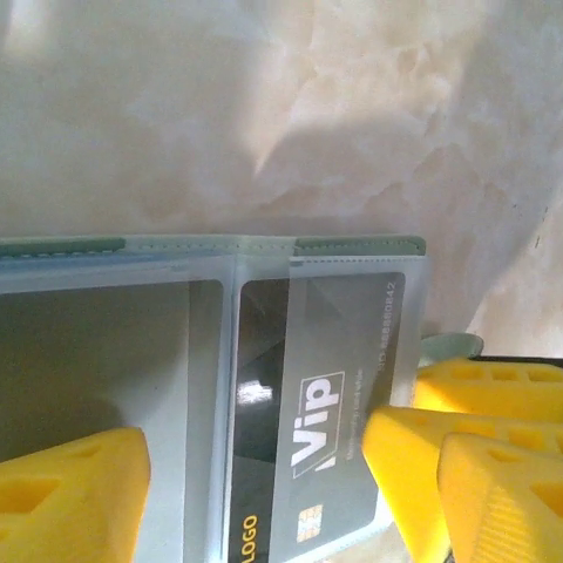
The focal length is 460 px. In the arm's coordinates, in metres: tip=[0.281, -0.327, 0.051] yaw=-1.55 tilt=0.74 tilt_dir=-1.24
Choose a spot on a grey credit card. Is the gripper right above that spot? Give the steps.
Grey credit card: pixel (317, 337)
Going straight down, the gripper lands at: (228, 408)
Error right in the image ≈ 0.026 m
Error up in the image ≈ 0.012 m
Image right, in the arm's axes = (cos(yaw), sin(yaw)) = (cos(-1.55), sin(-1.55)) = (0.021, -1.000)
Image up, in the arm's axes = (-sin(yaw), cos(yaw)) = (1.000, 0.021)
Move = error right × image right + error up × image up = 0.026 × (0.021, -1.000) + 0.012 × (1.000, 0.021) = (0.013, -0.026) m
New position = tip + move = (0.281, -0.327) + (0.013, -0.026) = (0.294, -0.353) m
Distance to move = √(0.013² + (-0.026)²) = 0.029 m
Lined up (within 0.02 m)? 0.029 ≥ 0.02, so no
